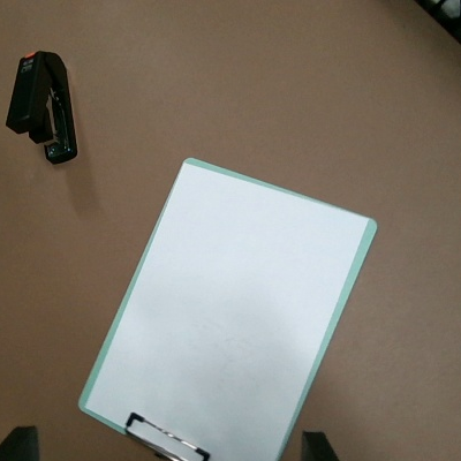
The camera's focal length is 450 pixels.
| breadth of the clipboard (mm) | 220 |
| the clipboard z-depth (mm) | 469 |
